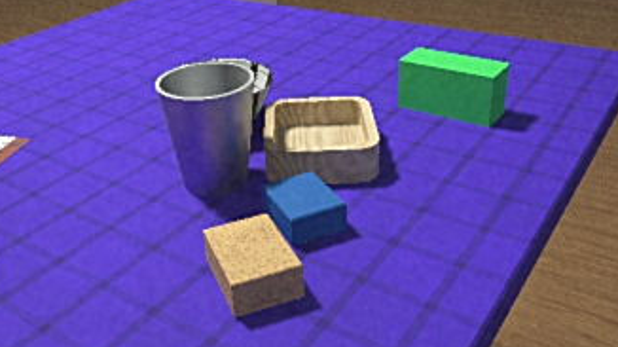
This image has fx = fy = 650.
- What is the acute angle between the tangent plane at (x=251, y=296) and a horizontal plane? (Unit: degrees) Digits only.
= 90
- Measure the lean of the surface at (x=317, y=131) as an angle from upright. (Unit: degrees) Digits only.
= 88
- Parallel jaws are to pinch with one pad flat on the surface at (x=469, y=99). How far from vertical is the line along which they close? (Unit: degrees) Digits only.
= 90
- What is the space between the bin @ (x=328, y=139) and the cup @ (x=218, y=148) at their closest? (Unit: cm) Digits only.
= 1.1
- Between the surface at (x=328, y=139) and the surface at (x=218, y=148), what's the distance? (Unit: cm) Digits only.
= 11.9
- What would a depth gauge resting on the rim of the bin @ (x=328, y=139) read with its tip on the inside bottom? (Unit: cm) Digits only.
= 2.2
